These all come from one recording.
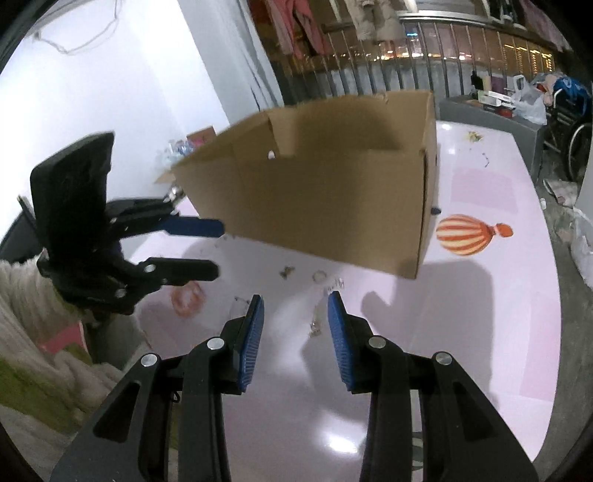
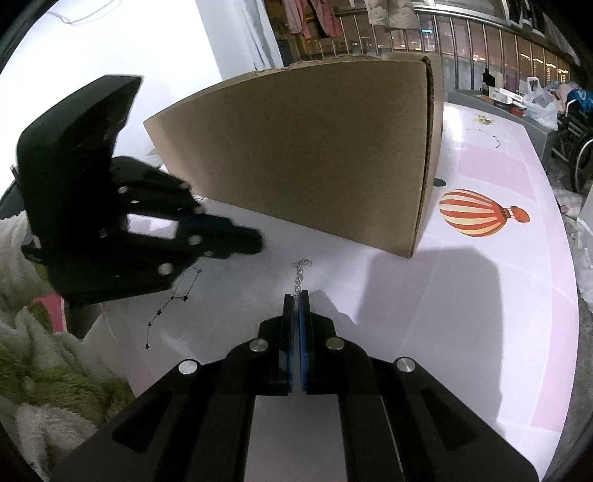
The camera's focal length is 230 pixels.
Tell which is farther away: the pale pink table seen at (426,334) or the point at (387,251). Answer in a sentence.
The more distant is the point at (387,251).
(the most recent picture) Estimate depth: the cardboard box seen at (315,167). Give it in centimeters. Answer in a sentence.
The cardboard box seen at (315,167) sits about 12.3cm away.
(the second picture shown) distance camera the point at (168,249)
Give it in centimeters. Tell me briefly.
11.7cm or so.
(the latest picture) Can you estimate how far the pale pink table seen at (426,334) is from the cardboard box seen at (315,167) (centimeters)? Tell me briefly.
Around 11.1cm.
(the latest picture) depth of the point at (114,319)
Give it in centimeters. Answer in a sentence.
That's 16.0cm.
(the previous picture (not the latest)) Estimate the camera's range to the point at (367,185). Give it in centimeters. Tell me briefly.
About 13.2cm.
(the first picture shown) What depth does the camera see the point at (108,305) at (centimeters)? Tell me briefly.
Looks like 10.7cm.
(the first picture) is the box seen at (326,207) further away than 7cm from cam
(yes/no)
Yes.
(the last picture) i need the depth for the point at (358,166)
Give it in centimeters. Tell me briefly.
Roughly 10.6cm.
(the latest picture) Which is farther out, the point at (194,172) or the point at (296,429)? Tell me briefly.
The point at (194,172).
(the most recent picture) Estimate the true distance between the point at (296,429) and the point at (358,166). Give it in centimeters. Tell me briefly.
Straight line: 13.5cm.
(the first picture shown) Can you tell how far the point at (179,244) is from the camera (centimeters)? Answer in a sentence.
That's 34.1cm.
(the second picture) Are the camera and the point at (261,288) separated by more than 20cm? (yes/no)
No.
